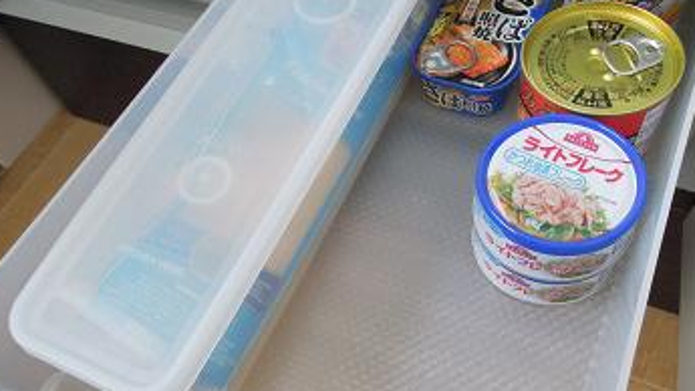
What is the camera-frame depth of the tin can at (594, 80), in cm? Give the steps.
Opposite edges: (522, 44), (677, 87)
Actual span across the line of sight ≈ 8.9 cm
Span in pixels = sqrt((677 - 522)^2 + (87 - 44)^2) = 161 px
Focal length ≈ 560 px
Distance = focal length * actual span / span in pixels = 560 * 8.9 / 161 = 31.0 cm
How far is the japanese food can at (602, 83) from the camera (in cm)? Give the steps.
Opposite edges: (522, 43), (678, 86)
Actual span across the line of sight ≈ 8.9 cm
Span in pixels = sqrt((678 - 522)^2 + (86 - 43)^2) = 162 px
Distance = focal length * actual span / span in pixels = 560 * 8.9 / 162 = 30.8 cm
